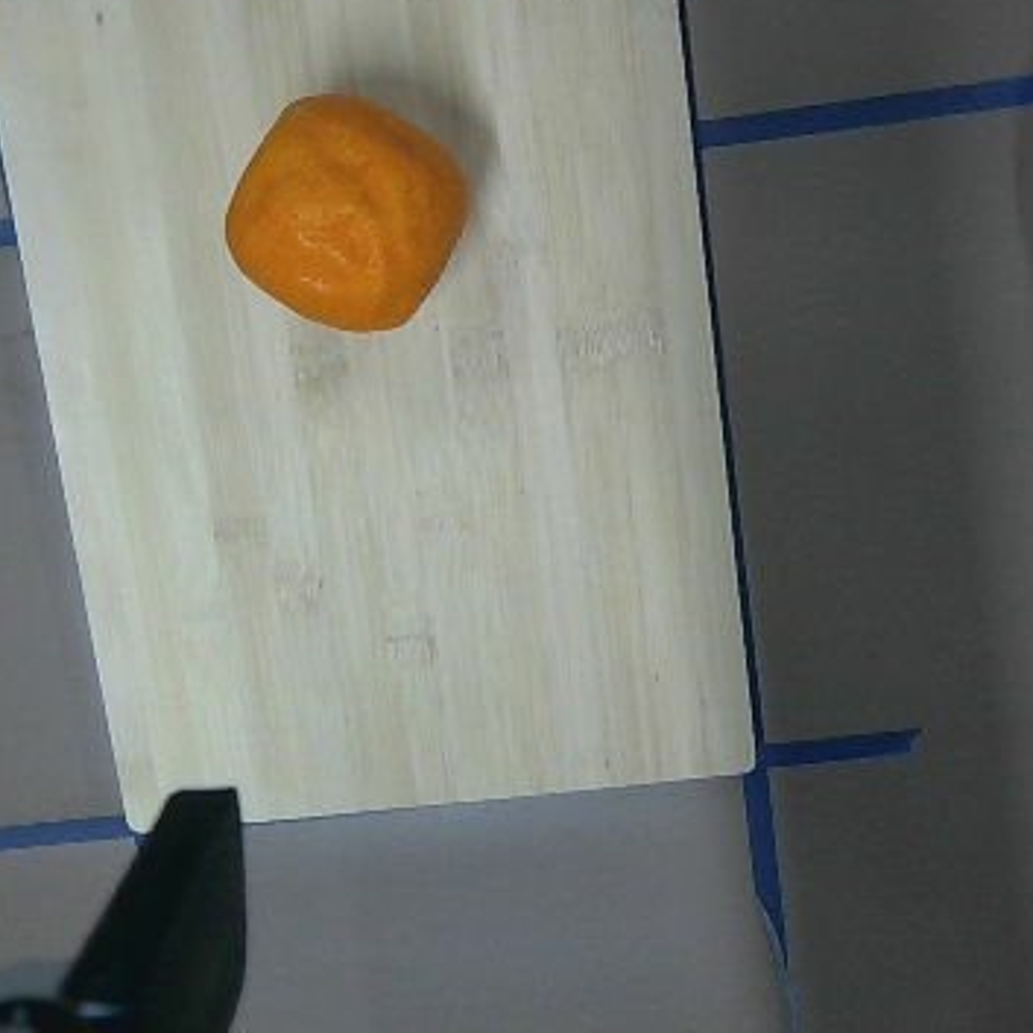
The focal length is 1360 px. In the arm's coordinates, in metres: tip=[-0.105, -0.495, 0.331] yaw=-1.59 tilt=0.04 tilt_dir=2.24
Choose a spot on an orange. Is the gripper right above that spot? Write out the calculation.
Orange: pixel (346, 212)
Spot straight below the gripper: (607, 373)
Offset right in the image ≈ -0.077 m
Offset up in the image ≈ 0.063 m
Image right, in the arm's axes = (cos(yaw), sin(yaw)) = (cos(-1.59), sin(-1.59)) = (-0.019, -1.000)
Image up, in the arm's axes = (-sin(yaw), cos(yaw)) = (1.000, -0.019)
Move = offset right × image right + offset up × image up = -0.077 × (-0.019, -1.000) + 0.063 × (1.000, -0.019) = (0.064, 0.076) m
New position = tip + move = (-0.105, -0.495) + (0.064, 0.076) = (-0.041, -0.419) m
Distance to move = √(0.064² + 0.076²) = 0.099 m
Lined up (within 0.02 m)? 0.099 ≥ 0.02, so no
